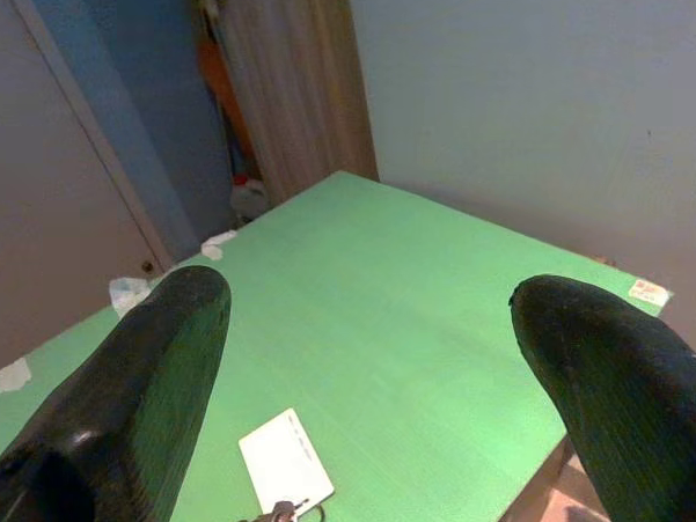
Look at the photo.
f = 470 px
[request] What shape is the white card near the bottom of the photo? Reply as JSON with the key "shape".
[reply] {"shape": "rectangle"}
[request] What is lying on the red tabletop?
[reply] The tabletop is green; a white card lies on it.
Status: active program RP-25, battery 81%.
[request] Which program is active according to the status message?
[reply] RP-25
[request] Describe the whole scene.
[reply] Two dark gripper fingers reach over a flat surface in the corner of a room, with a pale card lying between them near the bottom. Bits of white material are stuck along the surface's left edge. Behind it are a plain wall, a wood-grain panel and a door-like panel.
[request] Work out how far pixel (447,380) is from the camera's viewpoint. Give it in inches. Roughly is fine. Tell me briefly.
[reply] The photo places pixel (447,380) at a depth of 15 inches.
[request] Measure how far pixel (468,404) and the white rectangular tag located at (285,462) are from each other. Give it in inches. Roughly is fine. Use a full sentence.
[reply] As the crow flies, pixel (468,404) to the white rectangular tag located at (285,462) is 6 inches.
